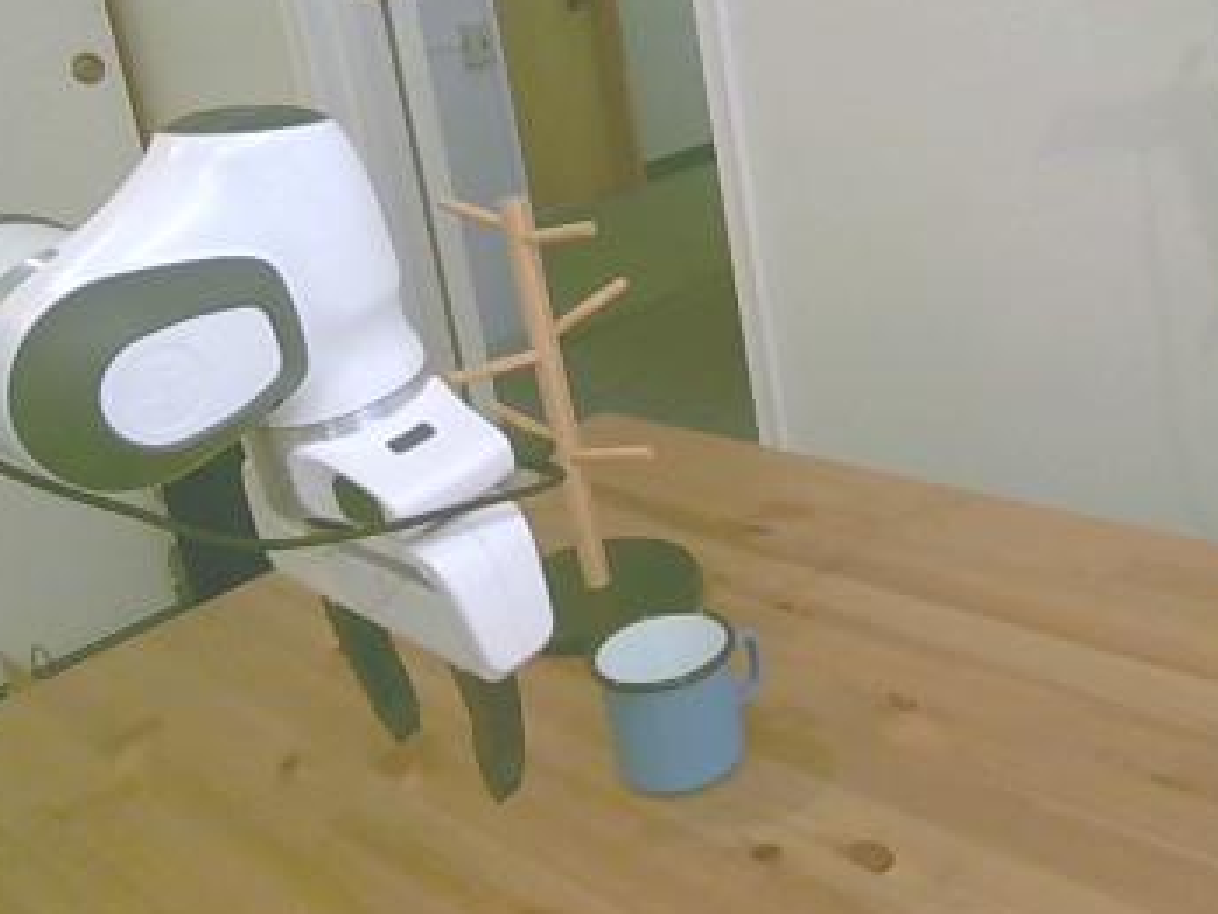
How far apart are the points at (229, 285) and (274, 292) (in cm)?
1.9
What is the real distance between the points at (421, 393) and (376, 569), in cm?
8.8
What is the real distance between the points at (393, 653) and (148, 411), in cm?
25.5
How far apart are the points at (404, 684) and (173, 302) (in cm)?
29.6
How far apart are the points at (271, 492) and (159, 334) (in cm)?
12.8
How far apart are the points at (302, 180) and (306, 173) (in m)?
0.003
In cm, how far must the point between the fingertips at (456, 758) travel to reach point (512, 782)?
4.8
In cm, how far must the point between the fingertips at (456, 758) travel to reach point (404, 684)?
4.9
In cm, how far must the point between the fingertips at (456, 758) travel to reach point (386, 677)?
5.6
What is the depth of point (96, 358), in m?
0.502
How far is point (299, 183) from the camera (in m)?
0.569
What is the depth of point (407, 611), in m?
0.634
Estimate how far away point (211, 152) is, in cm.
55.4
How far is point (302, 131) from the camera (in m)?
0.574
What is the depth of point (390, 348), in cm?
61.1
